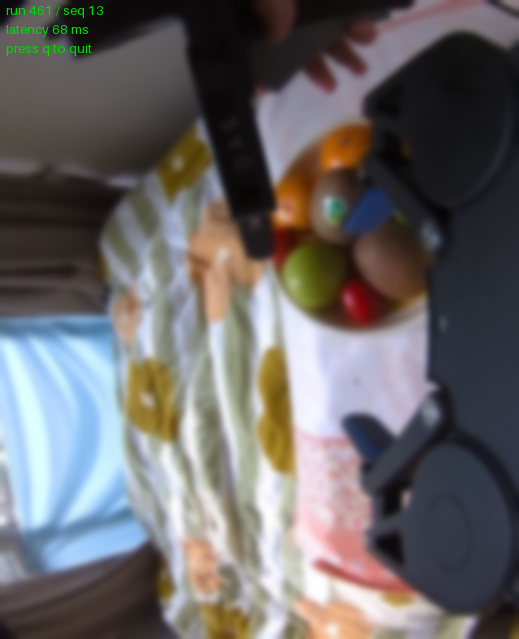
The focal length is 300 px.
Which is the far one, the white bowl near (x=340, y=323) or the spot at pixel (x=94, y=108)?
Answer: the spot at pixel (x=94, y=108)
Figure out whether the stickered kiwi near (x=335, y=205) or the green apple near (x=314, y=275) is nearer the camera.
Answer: the stickered kiwi
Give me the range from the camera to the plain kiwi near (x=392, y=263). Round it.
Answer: about 8 inches
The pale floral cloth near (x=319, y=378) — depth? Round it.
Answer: about 11 inches
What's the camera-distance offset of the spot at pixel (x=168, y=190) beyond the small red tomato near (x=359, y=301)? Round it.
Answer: about 23 inches
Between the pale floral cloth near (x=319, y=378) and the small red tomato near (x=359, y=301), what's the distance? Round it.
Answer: about 4 inches
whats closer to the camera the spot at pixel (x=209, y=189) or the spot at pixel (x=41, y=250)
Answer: the spot at pixel (x=209, y=189)
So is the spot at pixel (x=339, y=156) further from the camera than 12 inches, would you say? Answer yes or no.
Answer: no
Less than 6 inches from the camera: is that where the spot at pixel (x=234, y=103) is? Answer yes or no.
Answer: yes
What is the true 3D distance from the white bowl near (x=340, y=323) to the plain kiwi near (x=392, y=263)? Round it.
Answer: about 3 inches
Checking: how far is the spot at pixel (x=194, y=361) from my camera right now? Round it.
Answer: about 28 inches
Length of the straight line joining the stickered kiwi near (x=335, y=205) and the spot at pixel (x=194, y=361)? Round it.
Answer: about 23 inches
